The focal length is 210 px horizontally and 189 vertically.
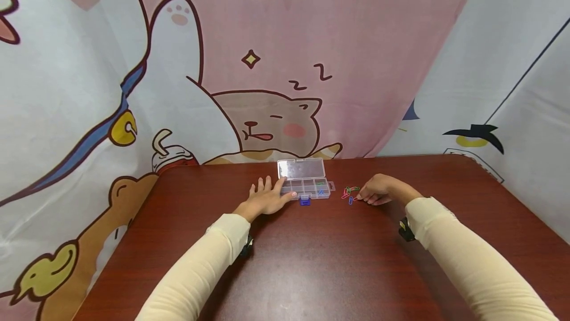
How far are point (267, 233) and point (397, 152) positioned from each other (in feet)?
1.687

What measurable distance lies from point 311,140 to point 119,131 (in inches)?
18.84

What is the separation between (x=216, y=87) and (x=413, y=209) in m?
0.510

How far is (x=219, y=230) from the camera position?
37.9cm

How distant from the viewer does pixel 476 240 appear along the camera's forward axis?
0.306m

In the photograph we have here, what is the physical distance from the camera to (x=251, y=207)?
1.488 ft

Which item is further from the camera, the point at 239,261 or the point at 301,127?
the point at 301,127

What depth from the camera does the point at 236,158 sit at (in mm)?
690

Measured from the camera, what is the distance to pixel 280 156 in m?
0.697

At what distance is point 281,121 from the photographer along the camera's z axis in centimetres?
59.2

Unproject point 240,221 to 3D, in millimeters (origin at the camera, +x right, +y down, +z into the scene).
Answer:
(-75, 127, 404)

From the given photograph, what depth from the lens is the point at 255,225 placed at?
528mm

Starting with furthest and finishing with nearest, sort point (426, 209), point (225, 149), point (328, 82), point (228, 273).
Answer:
point (225, 149)
point (328, 82)
point (228, 273)
point (426, 209)

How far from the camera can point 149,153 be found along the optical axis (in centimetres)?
60.1

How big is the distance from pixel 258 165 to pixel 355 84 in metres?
0.388

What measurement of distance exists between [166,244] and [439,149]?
2.776 ft

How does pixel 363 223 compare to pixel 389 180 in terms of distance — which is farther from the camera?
pixel 363 223

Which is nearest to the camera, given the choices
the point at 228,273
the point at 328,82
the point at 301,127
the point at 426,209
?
the point at 426,209

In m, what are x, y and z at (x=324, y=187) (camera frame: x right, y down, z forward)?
(0.128, 0.079, 0.583)

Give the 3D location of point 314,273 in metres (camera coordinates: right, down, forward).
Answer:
(0.072, 0.250, 0.422)

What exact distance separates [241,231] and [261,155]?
0.336m

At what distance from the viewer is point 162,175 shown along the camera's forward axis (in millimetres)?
696

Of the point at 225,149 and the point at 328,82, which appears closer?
the point at 328,82
